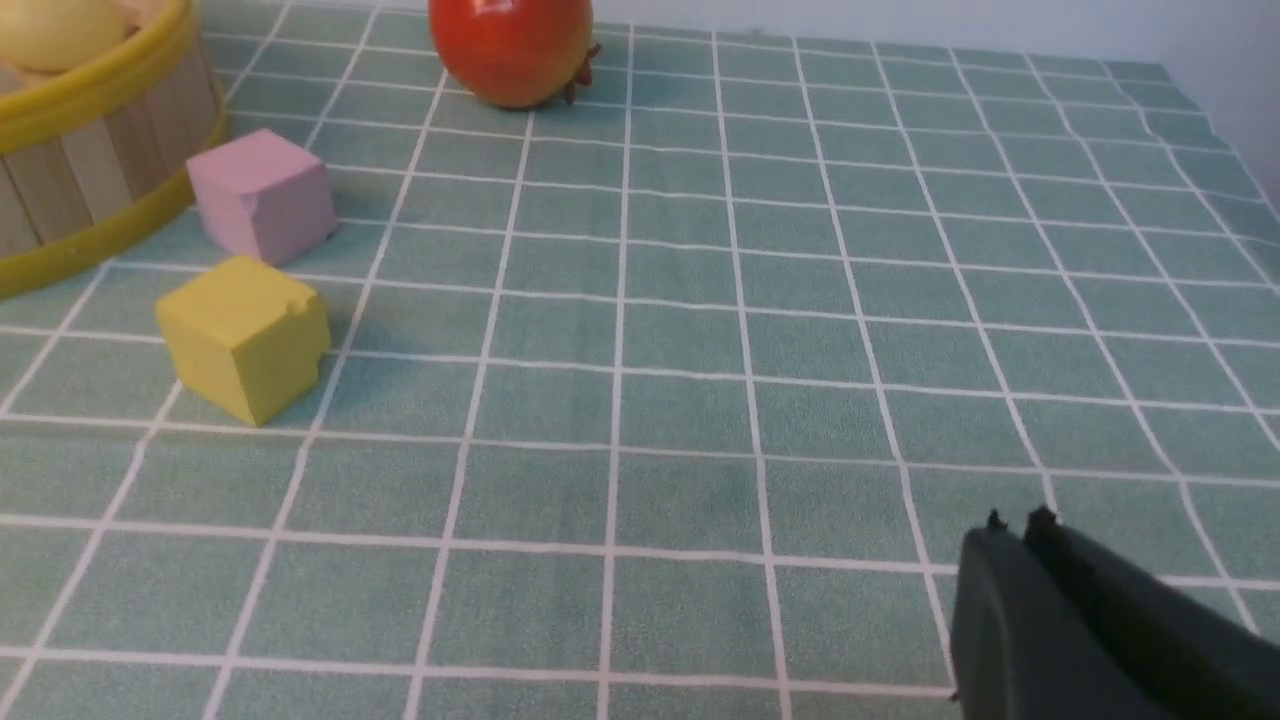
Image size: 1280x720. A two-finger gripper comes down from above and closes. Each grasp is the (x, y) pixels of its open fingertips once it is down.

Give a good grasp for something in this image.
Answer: [[157, 344], [308, 413]]

